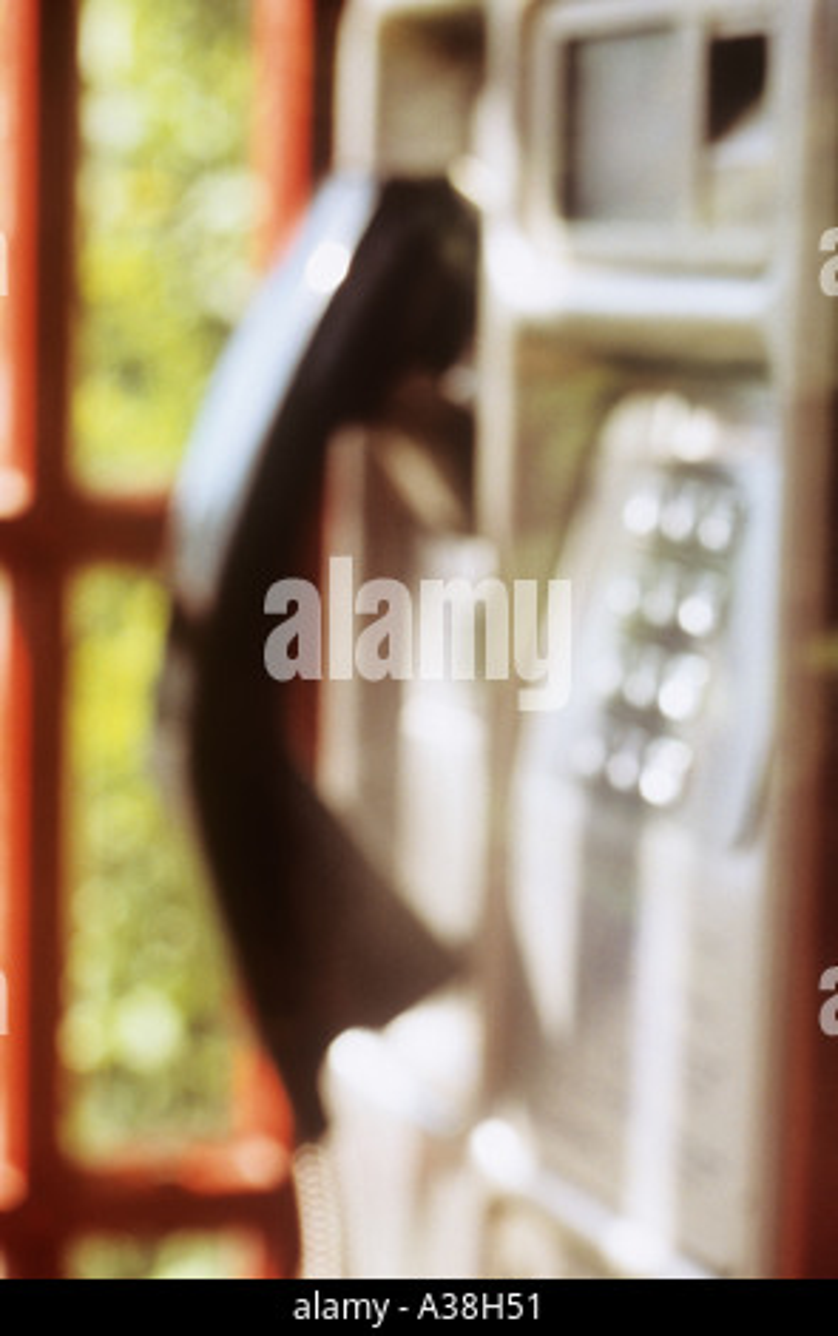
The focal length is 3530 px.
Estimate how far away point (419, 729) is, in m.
0.85
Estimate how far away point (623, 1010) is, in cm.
75.2
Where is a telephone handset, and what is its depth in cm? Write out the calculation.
Pixel: (222, 578)
Endpoints: (299, 1132), (333, 186)
Size in the image = sqrt((333 - 299)^2 + (1132 - 186)^2) = 947 px
True size: about 22.9 cm
Distance = focal length * true size / size in the image = 3530 * 22.9 / 947 = 85.4 cm
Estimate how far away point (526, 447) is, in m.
0.77
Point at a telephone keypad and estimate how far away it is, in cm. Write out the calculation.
Pixel: (663, 635)
Endpoints: (632, 797), (694, 470)
Size in the image = sqrt((694 - 632)^2 + (797 - 470)^2) = 333 px
True size: about 7.1 cm
Distance = focal length * true size / size in the image = 3530 * 7.1 / 333 = 75.3 cm
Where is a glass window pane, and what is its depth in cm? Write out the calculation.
Pixel: (134, 908)
Endpoints: (106, 572), (163, 1152)
Size in the image = sqrt((163 - 106)^2 + (1152 - 572)^2) = 583 px
True size: about 20.9 cm
Distance = focal length * true size / size in the image = 3530 * 20.9 / 583 = 126.5 cm
